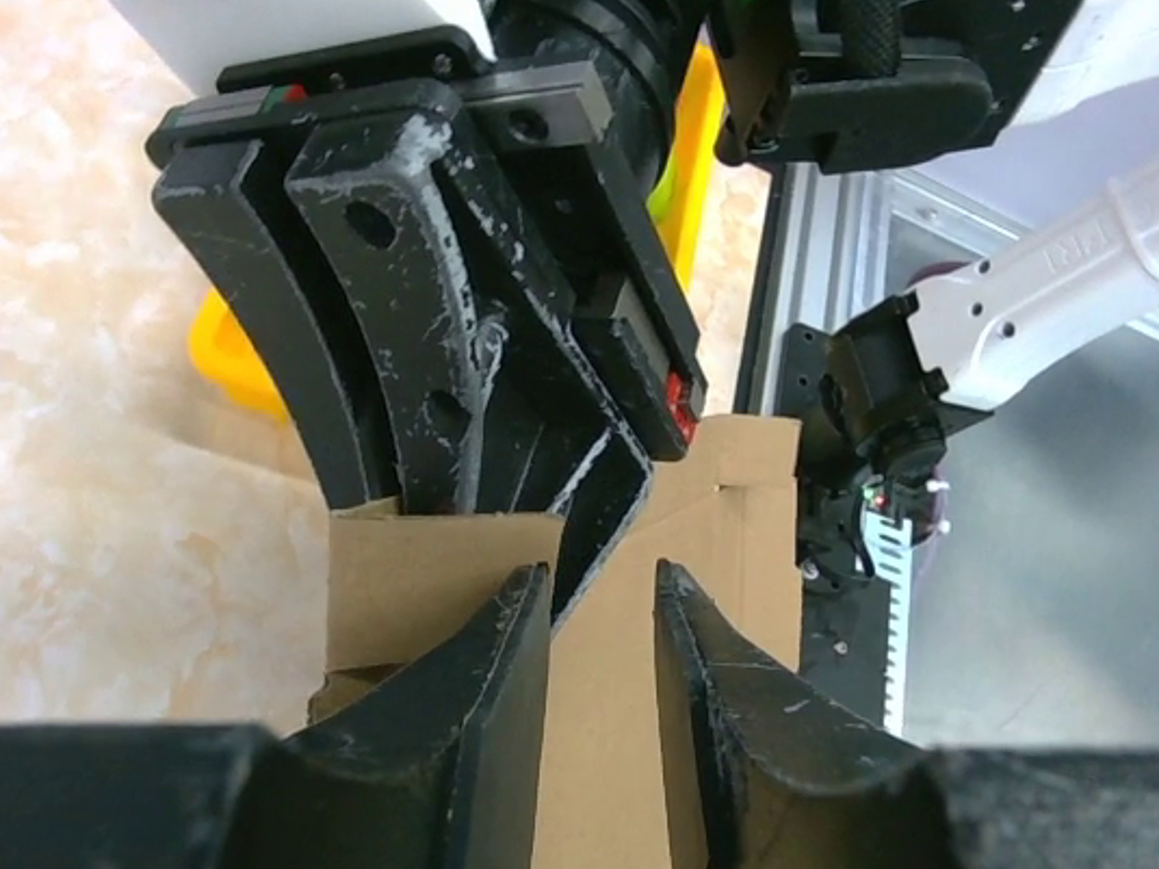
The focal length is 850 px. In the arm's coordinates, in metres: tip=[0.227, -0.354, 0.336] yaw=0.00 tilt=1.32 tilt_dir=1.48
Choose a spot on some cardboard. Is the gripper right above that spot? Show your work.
Cardboard: pixel (410, 577)
Spot straight below the gripper: (401, 764)
Offset right in the image ≈ -0.033 m
Offset up in the image ≈ -0.002 m
Image right, in the arm's axes = (cos(yaw), sin(yaw)) = (cos(0.00), sin(0.00)) = (1.000, 0.000)
Image up, in the arm's axes = (-sin(yaw), cos(yaw)) = (0.000, 1.000)
Move = offset right × image right + offset up × image up = -0.033 × (1.000, 0.000) + (-0.002) × (0.000, 1.000) = (-0.033, -0.002) m
Goal = tip + move = (0.227, -0.354) + (-0.033, -0.002) = (0.194, -0.356) m
Distance to move = √((-0.033)² + (-0.002)²) = 0.033 m
Lined up (within 0.02 m)? 0.033 ≥ 0.02, so no
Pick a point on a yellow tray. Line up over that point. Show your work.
Yellow tray: pixel (226, 360)
Spot straight below the gripper: (401, 764)
Offset right in the image ≈ -0.108 m
Offset up in the image ≈ 0.174 m
Image right, in the arm's axes = (cos(yaw), sin(yaw)) = (cos(0.00), sin(0.00)) = (1.000, 0.000)
Image up, in the arm's axes = (-sin(yaw), cos(yaw)) = (0.000, 1.000)
Move = offset right × image right + offset up × image up = -0.108 × (1.000, 0.000) + 0.174 × (0.000, 1.000) = (-0.108, 0.174) m
Goal = tip + move = (0.227, -0.354) + (-0.108, 0.174) = (0.119, -0.180) m
Distance to move = √((-0.108)² + 0.174²) = 0.205 m
Already lined up (within 0.02 m)? 0.205 ≥ 0.02, so no
